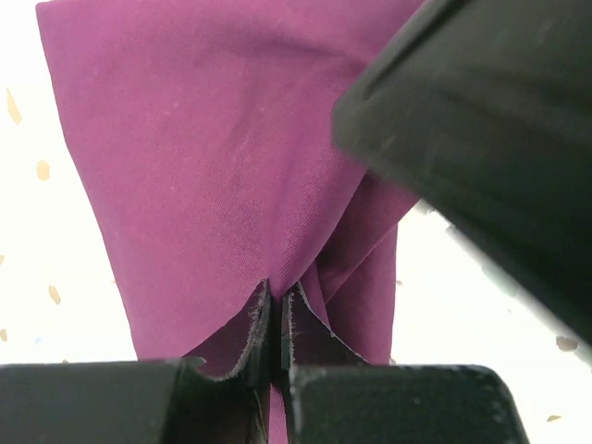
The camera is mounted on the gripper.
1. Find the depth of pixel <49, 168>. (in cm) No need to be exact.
26cm
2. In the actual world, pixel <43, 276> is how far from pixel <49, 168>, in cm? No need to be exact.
10cm
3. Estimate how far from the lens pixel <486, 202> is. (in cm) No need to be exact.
6cm
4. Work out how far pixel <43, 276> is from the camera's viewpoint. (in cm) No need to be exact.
30cm
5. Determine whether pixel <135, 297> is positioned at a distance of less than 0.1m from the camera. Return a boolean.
false
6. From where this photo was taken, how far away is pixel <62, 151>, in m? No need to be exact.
0.25m
